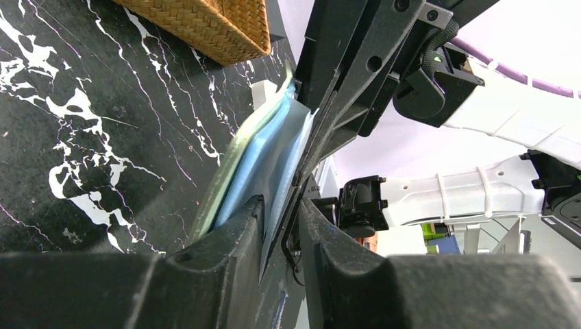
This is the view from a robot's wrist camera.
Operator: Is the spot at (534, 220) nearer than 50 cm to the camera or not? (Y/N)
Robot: N.
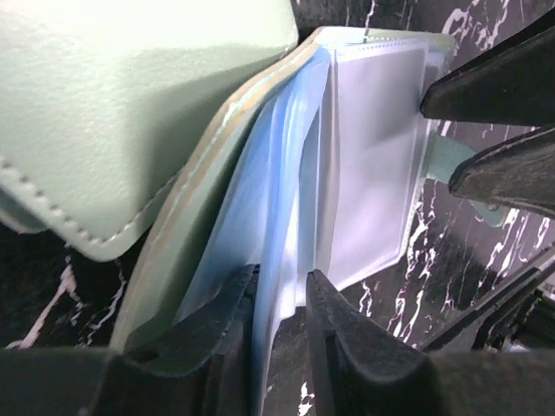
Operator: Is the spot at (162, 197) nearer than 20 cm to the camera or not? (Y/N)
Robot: Y.
